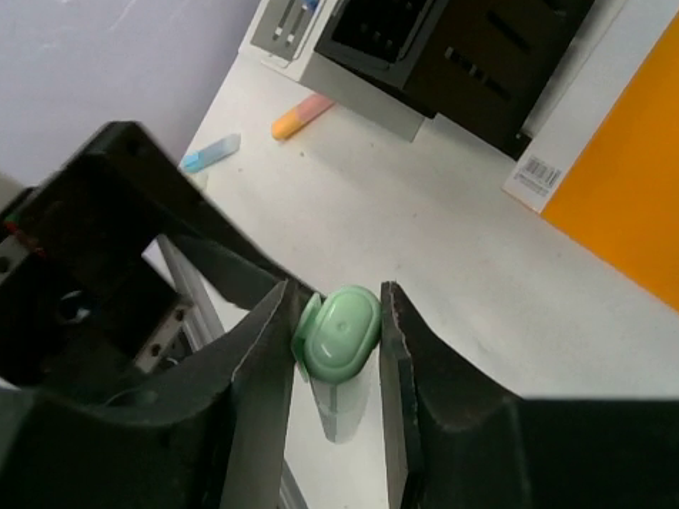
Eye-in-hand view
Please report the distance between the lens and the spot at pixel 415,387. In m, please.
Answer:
Roughly 0.080 metres
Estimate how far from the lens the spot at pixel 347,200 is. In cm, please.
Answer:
Roughly 52.6 centimetres
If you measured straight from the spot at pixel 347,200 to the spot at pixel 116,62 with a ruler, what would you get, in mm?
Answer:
Roughly 409 millimetres
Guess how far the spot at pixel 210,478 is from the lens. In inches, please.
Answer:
Roughly 2.5 inches
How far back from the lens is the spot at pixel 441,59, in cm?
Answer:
Roughly 31.4 centimetres
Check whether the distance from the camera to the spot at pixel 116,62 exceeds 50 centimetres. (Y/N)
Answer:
Y
